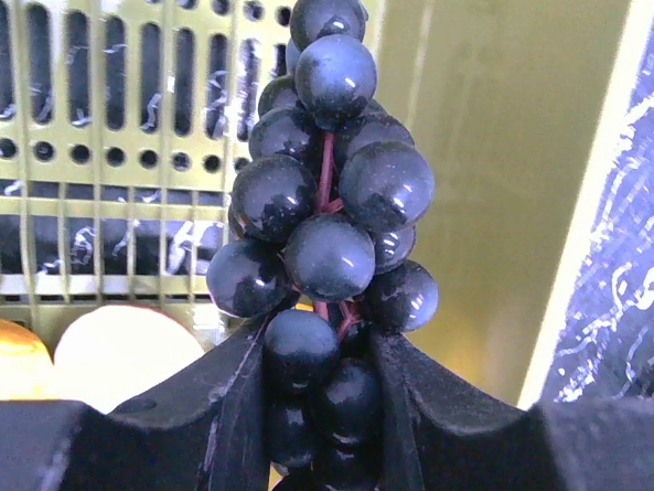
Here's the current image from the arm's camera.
Which is the closer of the two, the olive basket at 465,149 or the surface at 619,213? Reply in plain English.
The olive basket at 465,149, I think.
I need to know which of the surface at 649,405 and the surface at 76,225 is farther from the camera. Reply in plain English.
The surface at 76,225 sits farther back.
How far into the scene is the surface at 102,8, counting from the camera in inches? No need to be exact. Reply in plain English.
9 inches from the camera.
please estimate depth for the surface at 292,330
(in inches) No need to be exact. Reply in plain English.
4 inches from the camera.
The surface at 417,51 is how far from the camera in inches? No need to be exact. Reply in plain English.
Depth: 9 inches.
